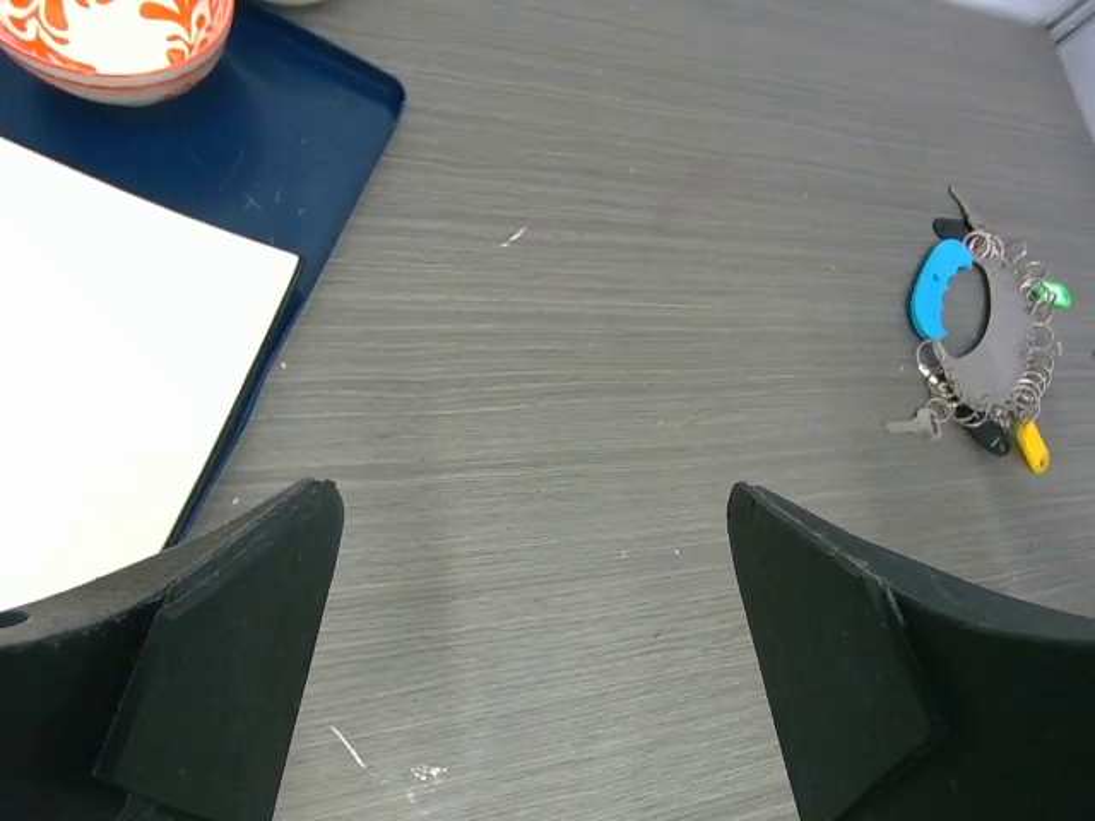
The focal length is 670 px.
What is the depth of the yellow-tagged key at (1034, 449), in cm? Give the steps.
Actual size ≈ 4.1 cm
Endpoints: (1021, 423), (1045, 471)
Apparent size = √((1045 − 1021)² + (471 − 423)²) = 54 px
Depth = focal length × actual size / apparent size = 670 × 4.1 / 54 = 50.9 cm
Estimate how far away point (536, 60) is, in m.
0.462
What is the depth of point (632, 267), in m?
0.438
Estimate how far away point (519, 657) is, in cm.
34.0
